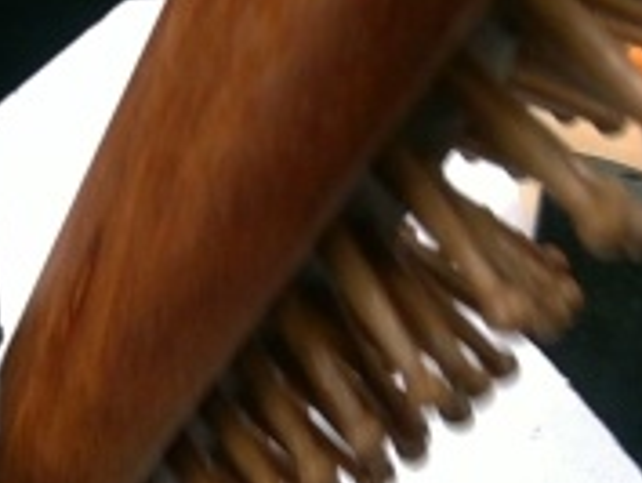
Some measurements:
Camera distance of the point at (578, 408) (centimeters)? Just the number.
23.5
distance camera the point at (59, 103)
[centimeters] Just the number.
47.9
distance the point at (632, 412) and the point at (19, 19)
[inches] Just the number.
50.8
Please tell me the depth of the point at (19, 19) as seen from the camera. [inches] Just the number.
47.6
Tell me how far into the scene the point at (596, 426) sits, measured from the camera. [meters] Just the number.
0.229
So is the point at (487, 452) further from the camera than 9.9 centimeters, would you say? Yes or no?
Yes
